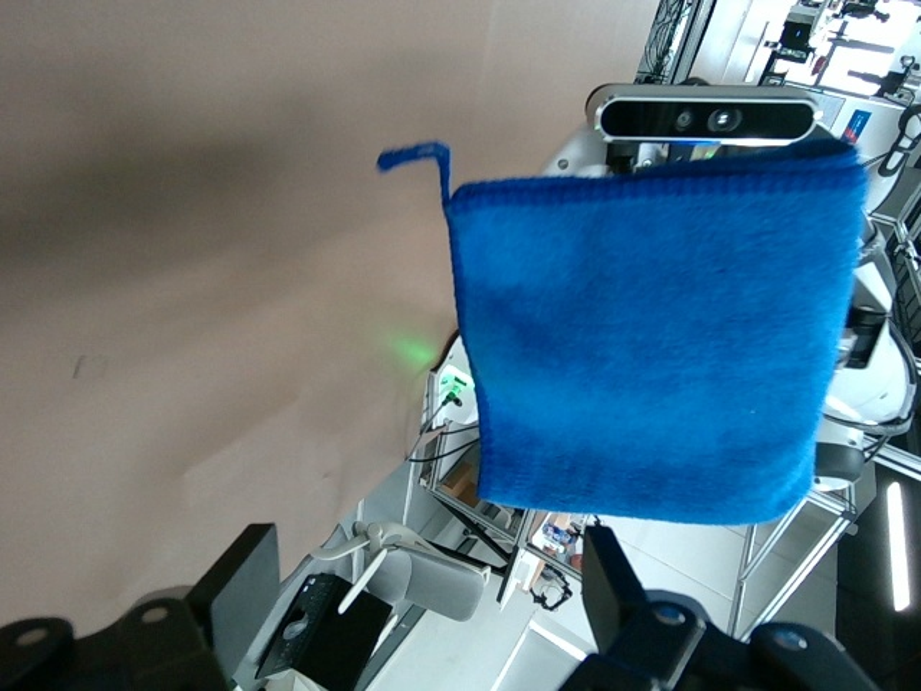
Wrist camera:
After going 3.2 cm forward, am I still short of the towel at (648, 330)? yes
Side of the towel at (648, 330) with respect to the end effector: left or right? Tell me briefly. That's right.
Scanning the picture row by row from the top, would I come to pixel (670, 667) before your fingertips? No.
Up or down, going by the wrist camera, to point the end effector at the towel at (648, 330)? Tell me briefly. Should be up.
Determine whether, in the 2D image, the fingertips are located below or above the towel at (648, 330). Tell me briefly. The fingertips appear below the towel at (648, 330) in the 2D image.
